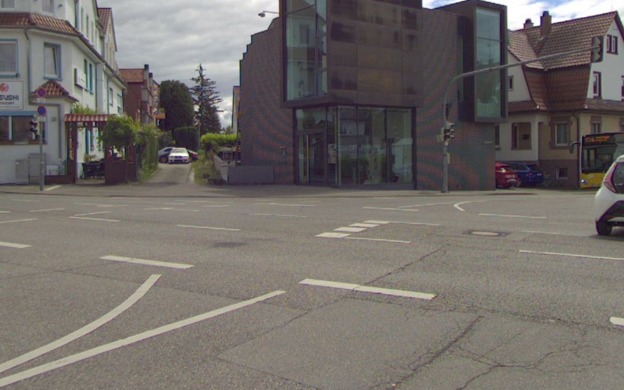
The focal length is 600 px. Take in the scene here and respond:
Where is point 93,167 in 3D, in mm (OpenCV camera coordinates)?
(-12740, -1536, 33721)

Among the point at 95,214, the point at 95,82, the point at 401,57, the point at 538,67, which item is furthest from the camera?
the point at 538,67

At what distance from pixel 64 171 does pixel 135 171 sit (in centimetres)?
345

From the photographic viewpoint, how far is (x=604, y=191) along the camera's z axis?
10.8 m

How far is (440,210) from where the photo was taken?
13.9 m

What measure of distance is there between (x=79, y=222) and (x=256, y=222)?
130 inches

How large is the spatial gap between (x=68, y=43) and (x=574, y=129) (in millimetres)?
30824

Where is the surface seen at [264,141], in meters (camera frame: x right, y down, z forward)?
(-2.46, -2.65, 30.68)

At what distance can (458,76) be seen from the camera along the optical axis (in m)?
33.0

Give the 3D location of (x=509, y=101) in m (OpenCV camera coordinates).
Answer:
(12.69, -5.88, 40.79)

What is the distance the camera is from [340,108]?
7908 centimetres

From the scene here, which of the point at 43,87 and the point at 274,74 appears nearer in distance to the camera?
the point at 43,87

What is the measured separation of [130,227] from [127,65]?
63125mm

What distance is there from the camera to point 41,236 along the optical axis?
9.15m

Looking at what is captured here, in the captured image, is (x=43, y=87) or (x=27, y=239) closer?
(x=27, y=239)

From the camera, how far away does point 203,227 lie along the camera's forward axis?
1054 centimetres

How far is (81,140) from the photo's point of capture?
3327 centimetres

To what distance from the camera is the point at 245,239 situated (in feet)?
30.0

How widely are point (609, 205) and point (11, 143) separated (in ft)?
84.8

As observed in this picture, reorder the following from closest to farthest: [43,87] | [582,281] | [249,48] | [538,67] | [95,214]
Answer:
[582,281] → [95,214] → [43,87] → [249,48] → [538,67]

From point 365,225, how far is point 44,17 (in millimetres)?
23966

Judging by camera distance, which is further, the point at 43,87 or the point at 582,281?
the point at 43,87

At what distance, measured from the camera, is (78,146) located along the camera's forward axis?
1269 inches
